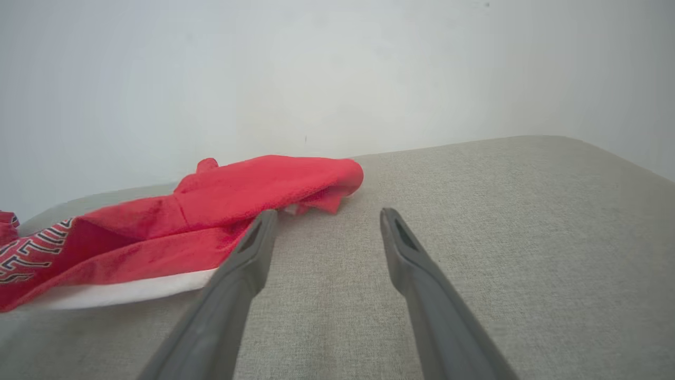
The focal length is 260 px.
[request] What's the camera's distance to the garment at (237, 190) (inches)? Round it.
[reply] About 11 in.
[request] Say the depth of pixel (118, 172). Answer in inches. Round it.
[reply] About 26 in.
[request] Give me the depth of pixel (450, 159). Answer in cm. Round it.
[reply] I'd estimate 37 cm.
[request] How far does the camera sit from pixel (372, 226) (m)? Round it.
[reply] The camera is 0.26 m from pixel (372, 226).
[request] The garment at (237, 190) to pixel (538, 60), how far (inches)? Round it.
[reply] About 24 in.
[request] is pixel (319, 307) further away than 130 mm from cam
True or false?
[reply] true
